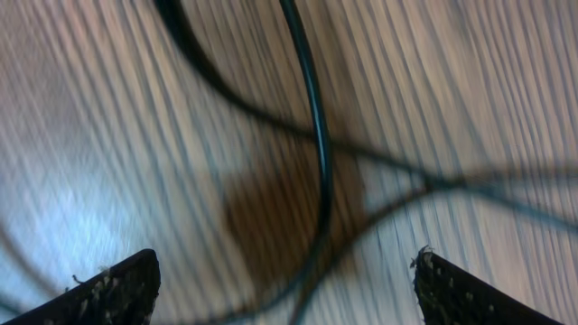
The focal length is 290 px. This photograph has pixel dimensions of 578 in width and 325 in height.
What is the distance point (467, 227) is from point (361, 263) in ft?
0.170

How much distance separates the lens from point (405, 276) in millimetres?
135

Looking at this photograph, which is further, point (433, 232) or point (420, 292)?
point (433, 232)

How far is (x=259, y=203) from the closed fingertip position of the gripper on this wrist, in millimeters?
38

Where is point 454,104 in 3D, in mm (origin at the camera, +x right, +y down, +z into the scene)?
(73, -26, 129)

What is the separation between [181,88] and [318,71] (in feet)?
0.190

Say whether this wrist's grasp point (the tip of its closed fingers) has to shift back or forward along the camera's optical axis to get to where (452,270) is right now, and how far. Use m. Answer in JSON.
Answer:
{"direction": "back", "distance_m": 0.017}

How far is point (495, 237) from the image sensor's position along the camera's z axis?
136mm

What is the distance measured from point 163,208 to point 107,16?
0.082 meters

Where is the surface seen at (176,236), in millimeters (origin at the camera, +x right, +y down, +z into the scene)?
(-49, 32, 128)

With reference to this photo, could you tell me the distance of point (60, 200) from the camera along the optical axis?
0.123 m

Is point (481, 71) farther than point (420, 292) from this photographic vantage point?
Yes

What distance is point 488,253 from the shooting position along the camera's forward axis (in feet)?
0.447

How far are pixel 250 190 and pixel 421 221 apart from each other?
0.078 meters

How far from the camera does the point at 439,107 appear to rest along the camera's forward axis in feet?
0.421

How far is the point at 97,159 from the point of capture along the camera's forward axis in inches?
4.83

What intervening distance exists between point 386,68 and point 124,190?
0.124 m

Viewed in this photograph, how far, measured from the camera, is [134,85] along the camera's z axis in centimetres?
12.1

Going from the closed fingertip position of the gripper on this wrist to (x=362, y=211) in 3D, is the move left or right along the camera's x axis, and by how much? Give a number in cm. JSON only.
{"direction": "right", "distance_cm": 3.3}

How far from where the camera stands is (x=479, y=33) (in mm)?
126

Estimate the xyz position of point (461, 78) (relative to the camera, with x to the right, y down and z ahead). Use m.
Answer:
(0.075, -0.037, 0.128)

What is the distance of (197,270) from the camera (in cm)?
13.0

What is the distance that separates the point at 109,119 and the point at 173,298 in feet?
0.270

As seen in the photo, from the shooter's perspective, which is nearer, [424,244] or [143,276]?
[143,276]

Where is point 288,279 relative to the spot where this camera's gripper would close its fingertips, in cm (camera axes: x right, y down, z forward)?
(0.0, 1.9, 3.7)
